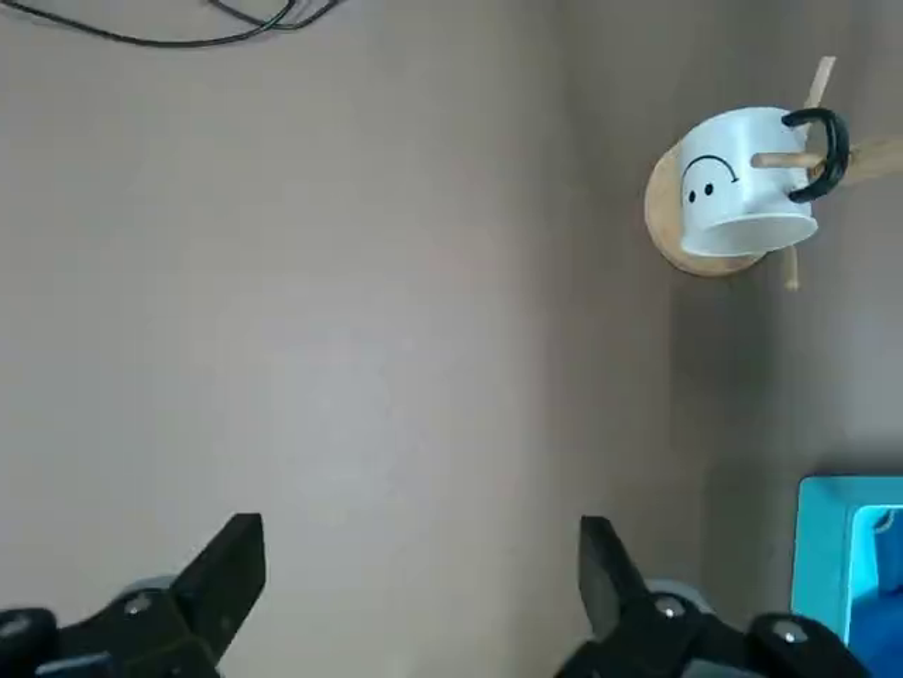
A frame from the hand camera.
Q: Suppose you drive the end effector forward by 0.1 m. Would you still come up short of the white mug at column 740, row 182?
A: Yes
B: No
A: A
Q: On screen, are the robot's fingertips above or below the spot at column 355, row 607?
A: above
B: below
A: A
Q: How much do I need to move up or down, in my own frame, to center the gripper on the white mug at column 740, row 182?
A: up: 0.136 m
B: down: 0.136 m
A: A
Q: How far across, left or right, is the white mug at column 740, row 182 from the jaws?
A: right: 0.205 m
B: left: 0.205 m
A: A
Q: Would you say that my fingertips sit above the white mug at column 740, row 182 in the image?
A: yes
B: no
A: B
